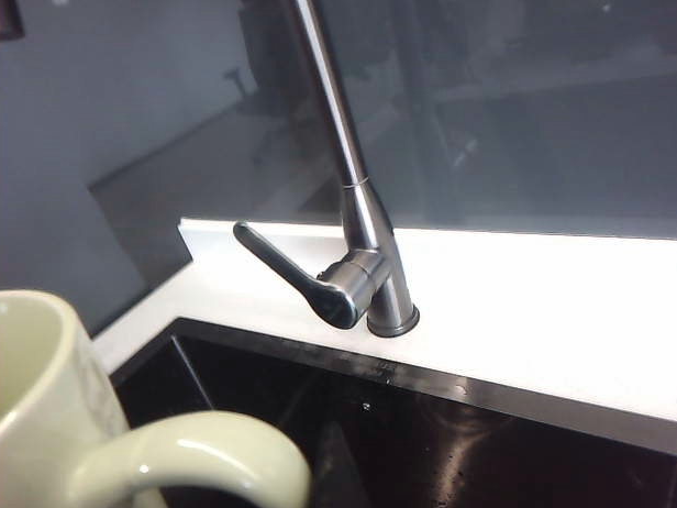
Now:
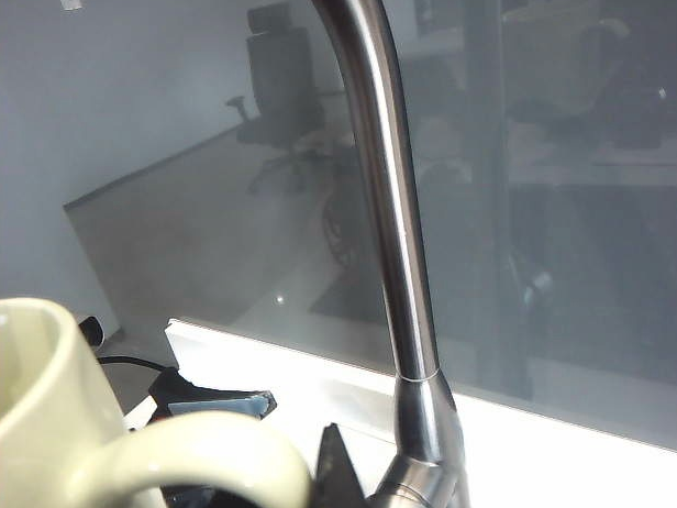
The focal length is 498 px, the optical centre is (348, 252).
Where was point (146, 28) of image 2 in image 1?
out of view
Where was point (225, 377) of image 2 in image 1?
[232, 258]
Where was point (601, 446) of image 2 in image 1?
[503, 240]
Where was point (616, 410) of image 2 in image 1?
[512, 213]
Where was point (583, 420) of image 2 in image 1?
[492, 228]
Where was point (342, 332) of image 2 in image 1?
[316, 197]
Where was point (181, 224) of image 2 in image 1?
[183, 128]
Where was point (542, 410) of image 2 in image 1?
[464, 227]
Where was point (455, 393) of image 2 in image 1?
[403, 229]
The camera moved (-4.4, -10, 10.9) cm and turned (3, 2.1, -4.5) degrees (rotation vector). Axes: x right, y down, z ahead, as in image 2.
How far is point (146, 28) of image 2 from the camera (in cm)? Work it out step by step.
Match in image 1: out of view, so can't triangulate
Depth by eye ≈ 36.2 cm
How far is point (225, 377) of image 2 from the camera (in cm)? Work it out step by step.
Match in image 1: (232, 258)
Lens distortion: small
Corrected for the turn = (232, 258) rotated by (-3, -2.1, 4.5) degrees = (211, 274)
Parallax in y = 274 − 377 = -103 px
Pixels from centre = 274 − 252 = 22 px
Depth = (focal length × move down − pixels from centre × move ahead) ÷ parallax = (498 × (-10) − 22 × 10.9) ÷ (-103) = (-4980 − 239.8) ÷ (-103) = -5219.8 ÷ (-103) = 50.7 cm
